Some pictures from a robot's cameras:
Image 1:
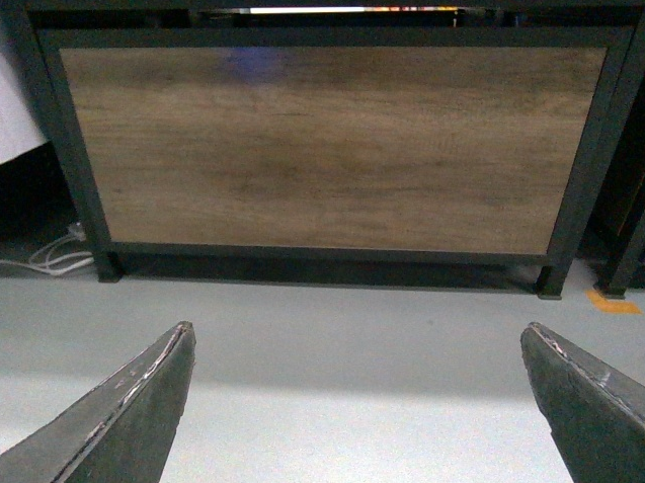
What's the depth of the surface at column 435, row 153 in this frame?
about 778 mm
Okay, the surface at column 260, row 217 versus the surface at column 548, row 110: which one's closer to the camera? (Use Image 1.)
the surface at column 548, row 110
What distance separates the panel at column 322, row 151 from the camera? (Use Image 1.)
about 791 mm
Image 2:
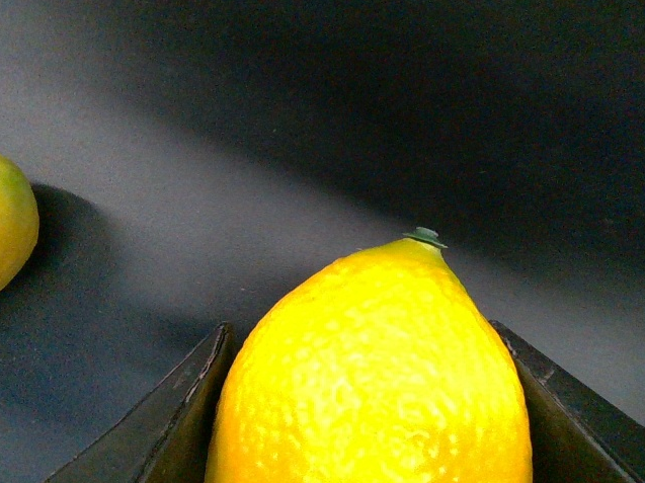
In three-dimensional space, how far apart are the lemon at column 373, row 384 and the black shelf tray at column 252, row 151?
about 142 mm
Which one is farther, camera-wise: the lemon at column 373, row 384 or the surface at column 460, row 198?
the surface at column 460, row 198
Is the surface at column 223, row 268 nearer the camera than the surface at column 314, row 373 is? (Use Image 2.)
no
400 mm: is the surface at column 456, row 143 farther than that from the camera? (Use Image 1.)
yes
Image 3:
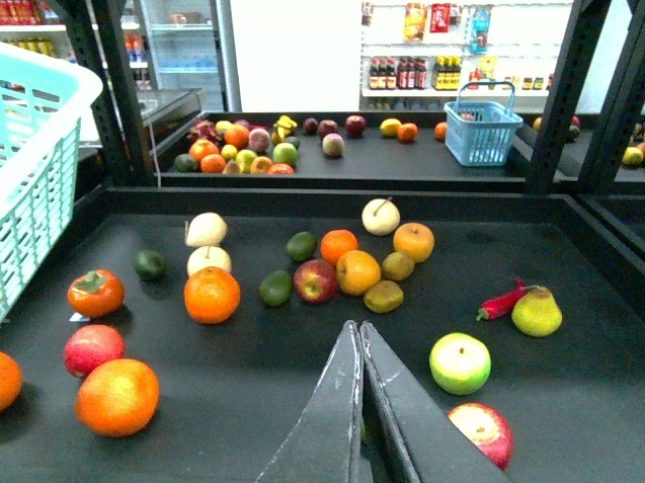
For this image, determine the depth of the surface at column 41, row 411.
about 561 mm
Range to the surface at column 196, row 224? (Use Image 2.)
about 179 mm
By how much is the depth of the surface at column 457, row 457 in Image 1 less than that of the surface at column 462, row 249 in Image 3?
314 mm
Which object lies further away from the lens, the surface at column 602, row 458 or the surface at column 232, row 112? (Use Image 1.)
the surface at column 232, row 112
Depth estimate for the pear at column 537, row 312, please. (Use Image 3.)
about 657 mm
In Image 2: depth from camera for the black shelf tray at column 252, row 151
about 185 mm
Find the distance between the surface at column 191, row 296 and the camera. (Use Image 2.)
about 174 mm
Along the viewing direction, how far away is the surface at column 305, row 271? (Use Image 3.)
about 739 mm
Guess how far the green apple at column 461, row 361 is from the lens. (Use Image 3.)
about 558 mm
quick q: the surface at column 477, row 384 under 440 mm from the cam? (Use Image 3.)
no
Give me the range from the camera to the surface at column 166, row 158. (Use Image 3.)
about 1375 mm
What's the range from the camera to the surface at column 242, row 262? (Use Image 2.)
about 176 mm
